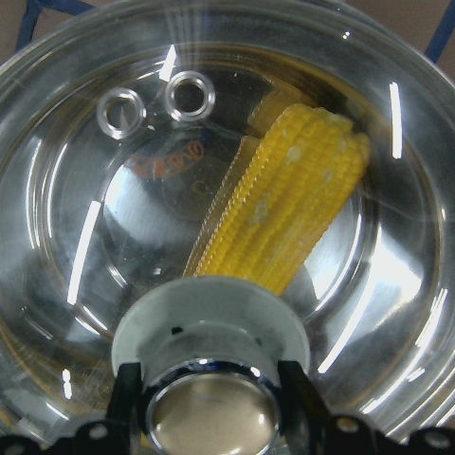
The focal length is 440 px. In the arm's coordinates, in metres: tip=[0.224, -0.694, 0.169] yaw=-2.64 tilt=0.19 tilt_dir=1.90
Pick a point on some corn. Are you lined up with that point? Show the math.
Corn: at (270, 213)
Spot straight below the gripper: (208, 386)
Offset right in the picture ≈ 0.033 m
Offset up in the picture ≈ 0.044 m
Picture right, in the arm's axes = (cos(yaw), sin(yaw)) = (cos(-2.64), sin(-2.64)) = (-0.877, -0.481)
Picture up, in the arm's axes = (-sin(yaw), cos(yaw)) = (0.481, -0.877)
Move = offset right · picture right + offset up · picture up = 0.033 · (-0.877, -0.481) + 0.044 · (0.481, -0.877) = (-0.008, -0.054) m
New position = tip + move = (0.224, -0.694) + (-0.008, -0.054) = (0.216, -0.748) m
Length of the move = √((-0.008)² + (-0.054)²) = 0.055 m
Lined up (within 0.02 m)? 0.055 ≥ 0.02, so no
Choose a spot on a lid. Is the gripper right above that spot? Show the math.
Lid: at (76, 175)
Spot straight below the gripper: (208, 386)
Offset right in the picture ≈ -0.074 m
Offset up in the picture ≈ 0.056 m
Picture right, in the arm's axes = (cos(yaw), sin(yaw)) = (cos(-2.64), sin(-2.64)) = (-0.877, -0.481)
Picture up, in the arm's axes = (-sin(yaw), cos(yaw)) = (0.481, -0.877)
Move = offset right · picture right + offset up · picture up = -0.074 · (-0.877, -0.481) + 0.056 · (0.481, -0.877) = (0.092, -0.014) m
New position = tip + move = (0.224, -0.694) + (0.092, -0.014) = (0.316, -0.708) m
Length of the move = √(0.092² + (-0.014)²) = 0.093 m
Lined up (within 0.02 m)? 0.093 ≥ 0.02, so no
